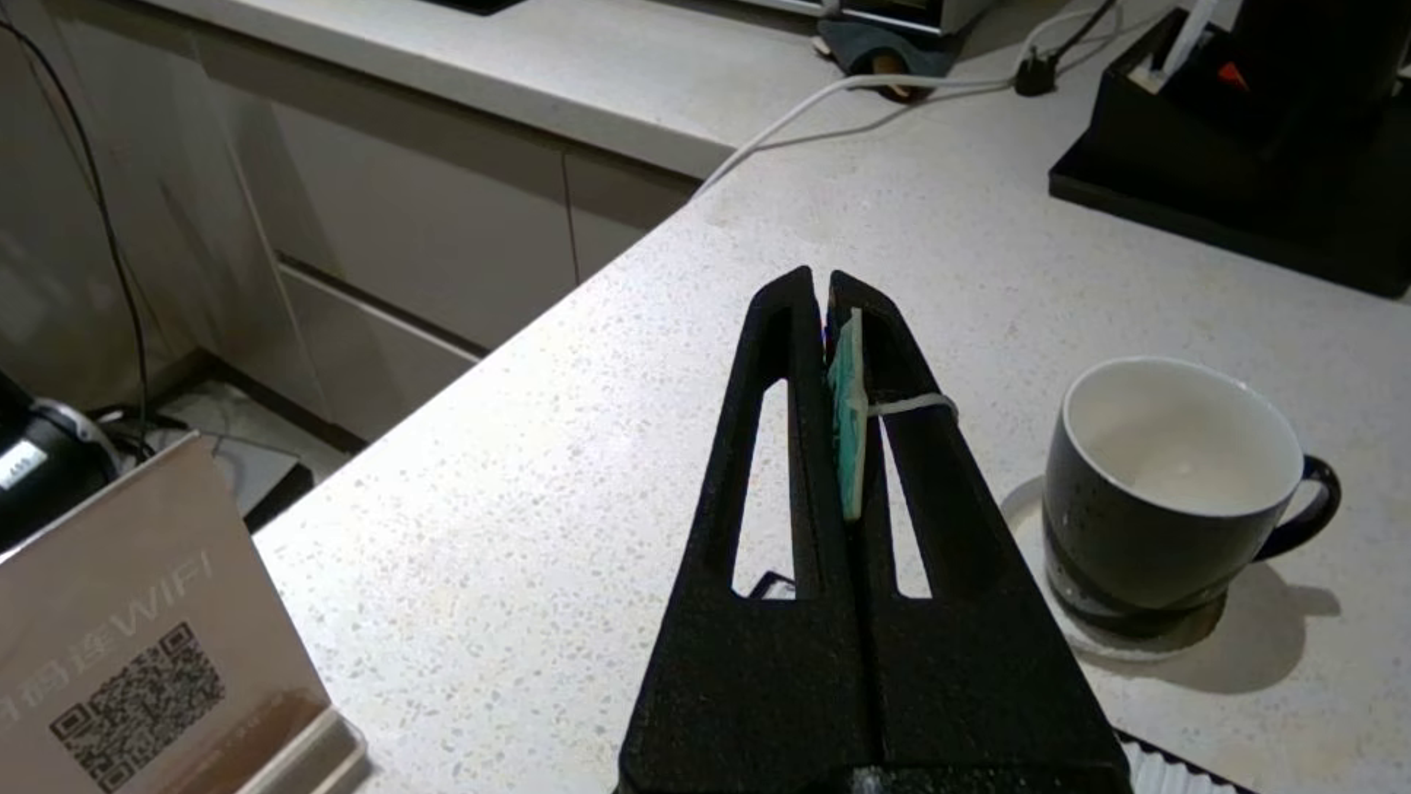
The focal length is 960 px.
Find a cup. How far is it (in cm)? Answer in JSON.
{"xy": [1176, 475], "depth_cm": 41.4}
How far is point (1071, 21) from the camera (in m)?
0.956
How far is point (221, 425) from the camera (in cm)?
164.5
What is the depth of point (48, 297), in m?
1.478
